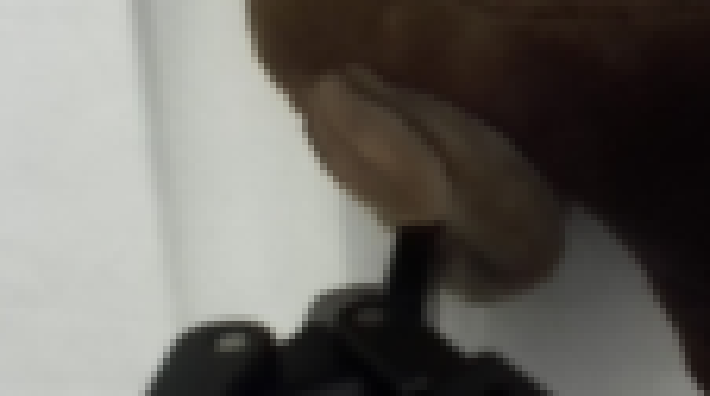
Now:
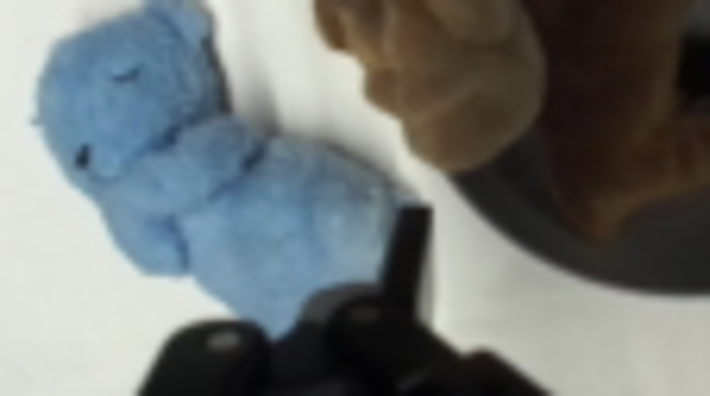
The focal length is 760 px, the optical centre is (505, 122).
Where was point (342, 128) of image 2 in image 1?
out of view
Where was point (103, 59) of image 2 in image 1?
out of view
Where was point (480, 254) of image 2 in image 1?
out of view
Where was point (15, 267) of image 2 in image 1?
out of view
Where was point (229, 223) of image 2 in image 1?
out of view
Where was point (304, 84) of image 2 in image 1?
out of view
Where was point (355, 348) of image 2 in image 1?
on the gripper
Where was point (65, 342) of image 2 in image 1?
out of view
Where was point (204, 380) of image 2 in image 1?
on the gripper
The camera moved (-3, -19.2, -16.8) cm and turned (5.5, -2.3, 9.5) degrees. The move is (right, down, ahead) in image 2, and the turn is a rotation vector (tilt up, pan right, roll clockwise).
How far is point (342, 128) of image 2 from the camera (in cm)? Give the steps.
Same point in image 1: out of view, so can't triangulate
Depth by eye ≈ 30.8 cm
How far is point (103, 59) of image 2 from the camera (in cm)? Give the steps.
Same point in image 1: out of view, so can't triangulate
Depth by eye ≈ 27.2 cm
